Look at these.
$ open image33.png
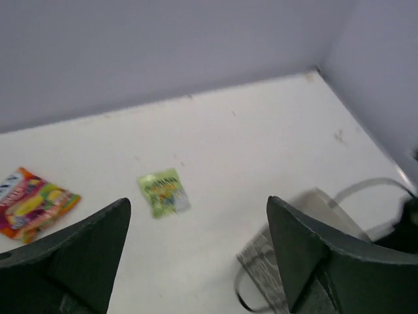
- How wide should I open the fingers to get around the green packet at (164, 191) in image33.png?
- 3.2 inches
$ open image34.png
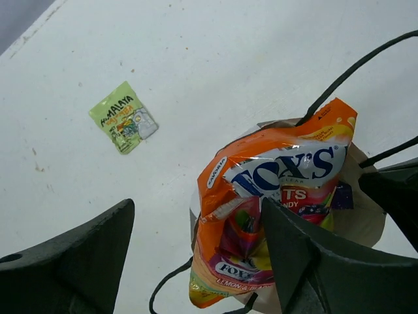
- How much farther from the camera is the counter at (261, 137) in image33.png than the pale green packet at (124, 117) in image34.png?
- 9.0 inches
